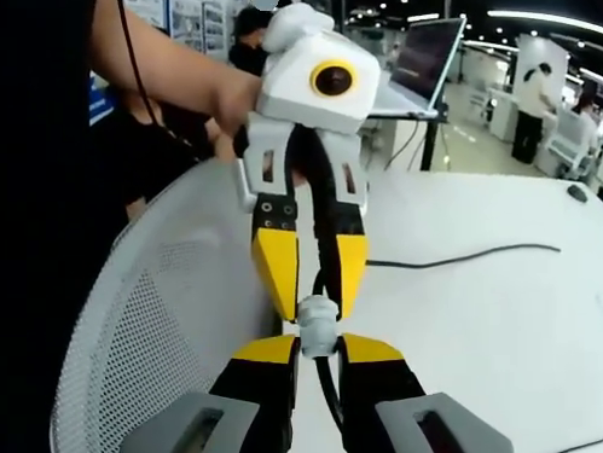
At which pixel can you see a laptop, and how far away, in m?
(423, 63), 0.489 m

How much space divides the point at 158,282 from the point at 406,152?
6.840ft

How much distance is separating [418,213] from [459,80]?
562.8cm

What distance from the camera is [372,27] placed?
379.0cm

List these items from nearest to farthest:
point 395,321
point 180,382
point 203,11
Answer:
point 180,382, point 395,321, point 203,11

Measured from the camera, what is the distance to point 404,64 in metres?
0.60

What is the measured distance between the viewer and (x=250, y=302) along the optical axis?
0.29m

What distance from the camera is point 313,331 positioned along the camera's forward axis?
0.374 ft

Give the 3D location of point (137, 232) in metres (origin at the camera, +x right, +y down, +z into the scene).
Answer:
(-0.145, 0.007, 0.193)

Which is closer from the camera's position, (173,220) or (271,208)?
(271,208)

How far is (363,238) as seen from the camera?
0.487 feet

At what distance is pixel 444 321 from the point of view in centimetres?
27.0

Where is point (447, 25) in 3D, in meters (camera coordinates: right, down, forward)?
(0.328, -0.447, 0.369)

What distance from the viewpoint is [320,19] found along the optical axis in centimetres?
13.0

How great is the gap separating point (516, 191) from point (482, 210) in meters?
0.21

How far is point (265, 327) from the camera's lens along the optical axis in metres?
0.29

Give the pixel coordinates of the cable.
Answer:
(328,381)

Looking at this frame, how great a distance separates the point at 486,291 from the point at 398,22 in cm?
558.1

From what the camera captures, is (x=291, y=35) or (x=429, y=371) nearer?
(x=291, y=35)
